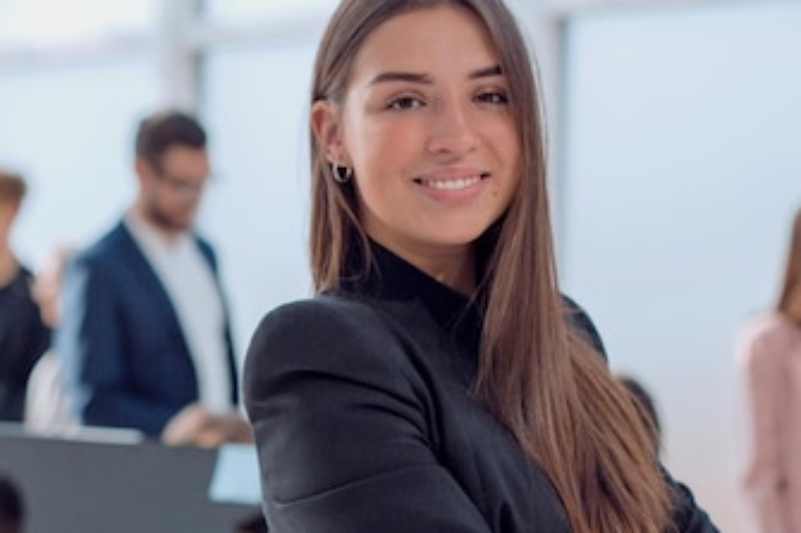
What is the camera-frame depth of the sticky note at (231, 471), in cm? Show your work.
Opposite edges: (235, 444), (235, 505)
Actual size across the line of sight ≈ 8.7 cm
Size in pixels = 505 − 444 = 61 px
Focal length ≈ 1970 px
Distance = focal length × actual size ÷ size in pixels = 1970 × 8.7 ÷ 61 = 281.0 cm
